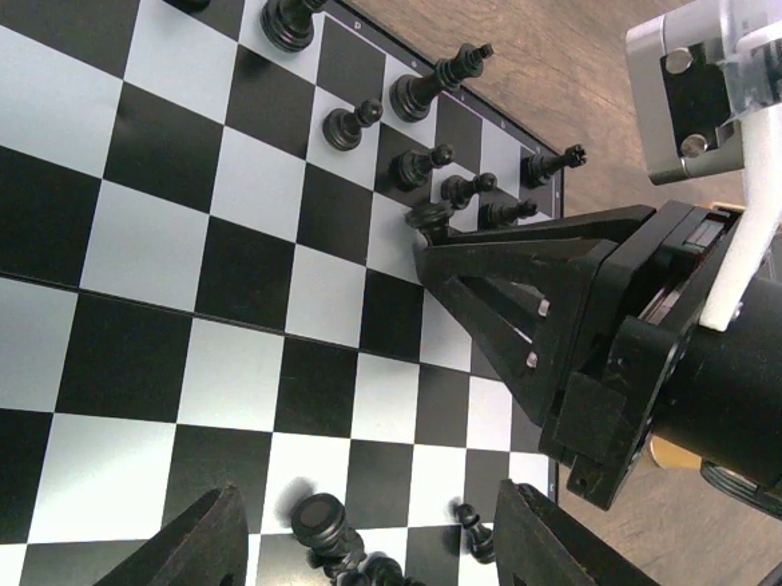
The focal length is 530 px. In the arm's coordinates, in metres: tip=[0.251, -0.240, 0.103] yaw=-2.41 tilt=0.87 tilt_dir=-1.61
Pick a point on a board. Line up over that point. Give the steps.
Board: at (183, 308)
Where the gripper would land: (204, 474)
Error right in the image ≈ -0.008 m
Error up in the image ≈ 0.049 m
Image right, in the arm's axes = (cos(yaw), sin(yaw)) = (cos(-2.41), sin(-2.41)) = (-0.744, -0.668)
Image up, in the arm's axes = (-sin(yaw), cos(yaw)) = (0.668, -0.744)
Move = error right × image right + error up × image up = -0.008 × (-0.744, -0.668) + 0.049 × (0.668, -0.744) = (0.039, -0.031) m
Target = tip + move = (0.251, -0.240) + (0.039, -0.031) = (0.290, -0.271) m
Length of the move = √(0.039² + (-0.031)²) = 0.050 m
Already lined up (within 0.02 m)? 0.050 ≥ 0.02, so no
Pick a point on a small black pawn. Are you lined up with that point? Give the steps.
Small black pawn: at (538, 167)
Where the gripper would land: (204, 474)
Error right in the image ≈ 0.171 m
Error up in the image ≈ 0.143 m
Image right, in the arm's axes = (cos(yaw), sin(yaw)) = (cos(-2.41), sin(-2.41)) = (-0.744, -0.668)
Image up, in the arm's axes = (-sin(yaw), cos(yaw)) = (0.668, -0.744)
Move = error right × image right + error up × image up = 0.171 × (-0.744, -0.668) + 0.143 × (0.668, -0.744) = (-0.032, -0.221) m
Target = tip + move = (0.251, -0.240) + (-0.032, -0.221) = (0.219, -0.461) m
Length of the move = √((-0.032)² + (-0.221)²) = 0.223 m
Lined up (within 0.02 m)? 0.223 ≥ 0.02, so no
